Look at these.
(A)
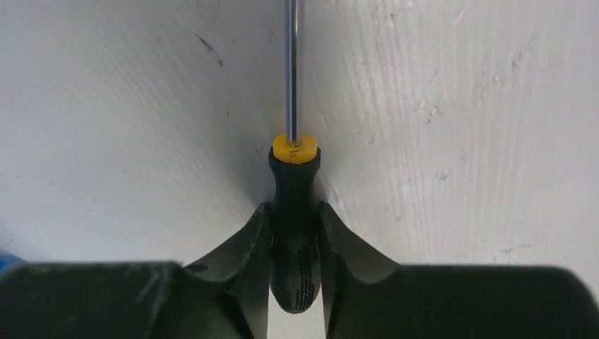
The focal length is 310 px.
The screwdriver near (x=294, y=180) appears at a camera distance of 0.122 meters.
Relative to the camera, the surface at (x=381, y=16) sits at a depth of 0.096 meters.
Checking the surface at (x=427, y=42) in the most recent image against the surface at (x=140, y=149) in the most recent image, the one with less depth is the surface at (x=427, y=42) in the most recent image.
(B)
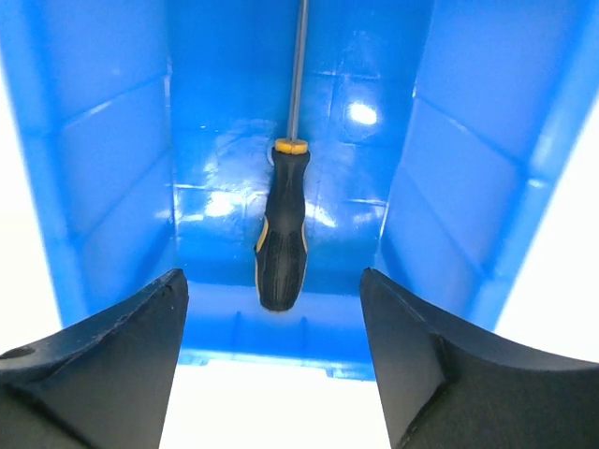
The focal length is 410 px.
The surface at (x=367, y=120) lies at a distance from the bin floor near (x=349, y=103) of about 0.014 meters.
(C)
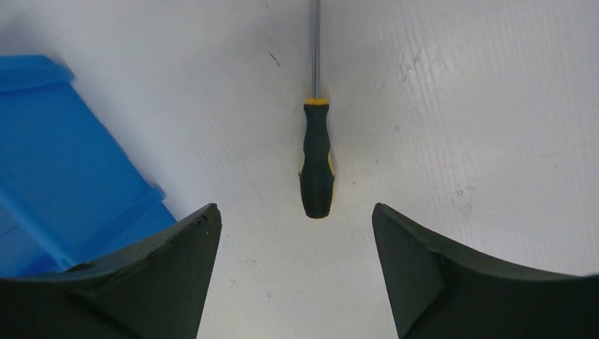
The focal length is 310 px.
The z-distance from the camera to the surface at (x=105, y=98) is 0.279 meters.
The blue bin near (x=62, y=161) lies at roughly 0.241 meters from the camera.
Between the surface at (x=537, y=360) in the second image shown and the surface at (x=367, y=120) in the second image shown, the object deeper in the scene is the surface at (x=367, y=120) in the second image shown.
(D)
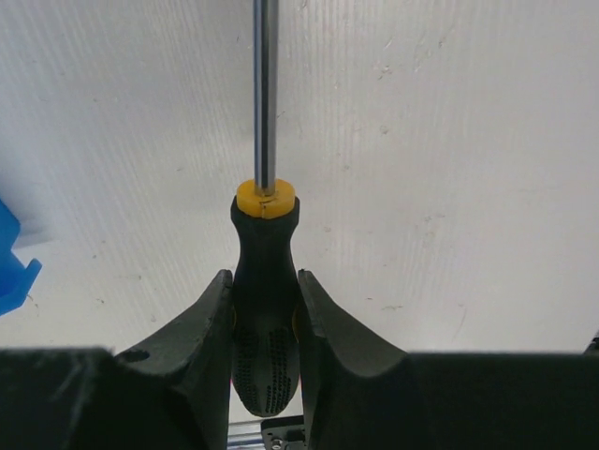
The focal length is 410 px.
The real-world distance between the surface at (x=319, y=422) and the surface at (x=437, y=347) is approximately 0.343 meters.
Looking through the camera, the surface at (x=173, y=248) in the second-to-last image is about 0.093 meters away.
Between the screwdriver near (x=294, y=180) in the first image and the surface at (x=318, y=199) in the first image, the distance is 0.028 meters.
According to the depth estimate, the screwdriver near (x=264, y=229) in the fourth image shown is 0.120 meters from the camera.
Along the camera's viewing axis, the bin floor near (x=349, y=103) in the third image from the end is 0.212 meters out.
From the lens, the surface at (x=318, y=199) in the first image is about 0.146 meters away.
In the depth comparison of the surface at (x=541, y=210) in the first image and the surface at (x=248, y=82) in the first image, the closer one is the surface at (x=248, y=82) in the first image.
